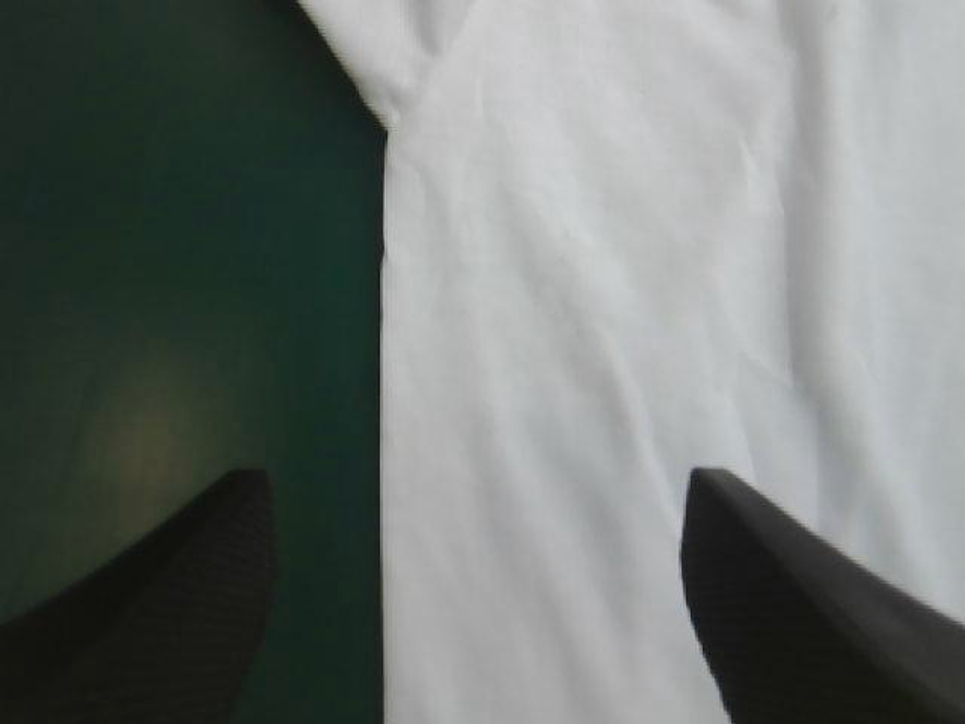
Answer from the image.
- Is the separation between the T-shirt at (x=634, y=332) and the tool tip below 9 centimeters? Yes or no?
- no
